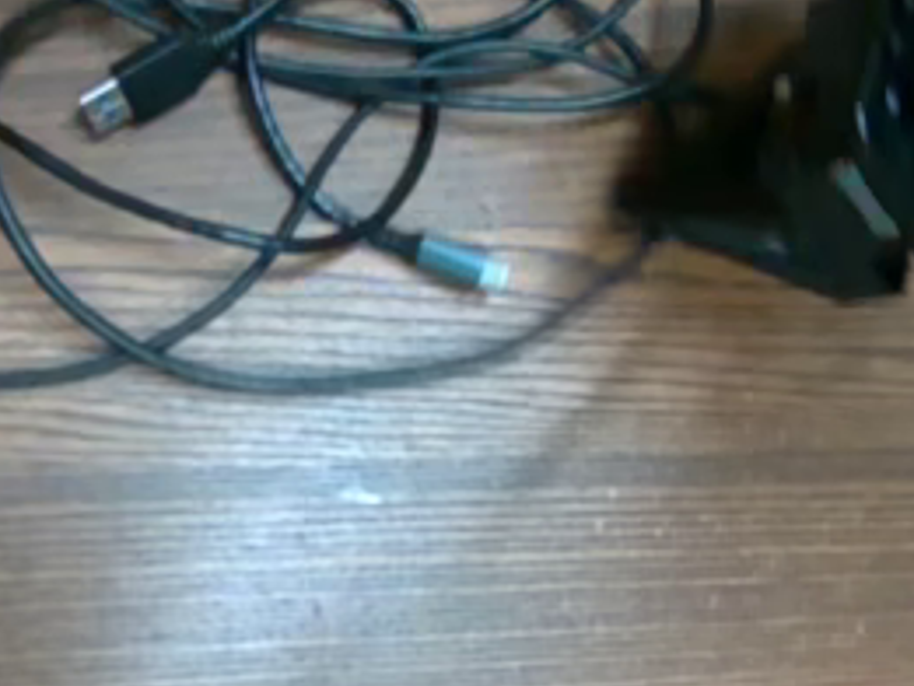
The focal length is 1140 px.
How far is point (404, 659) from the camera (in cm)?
33.7
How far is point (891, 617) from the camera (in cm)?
38.0
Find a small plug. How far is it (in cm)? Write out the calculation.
Position in the image: (162, 71)
Opposite edges: (82, 121), (213, 46)
Span in the image = √((213 - 82)² + (121 - 46)²) = 151 px
Actual span ≈ 4.5 cm
Distance from the camera = focal length · actual span / span in the image = 1140 · 4.5 / 151 = 34.0 cm
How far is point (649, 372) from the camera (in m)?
0.37
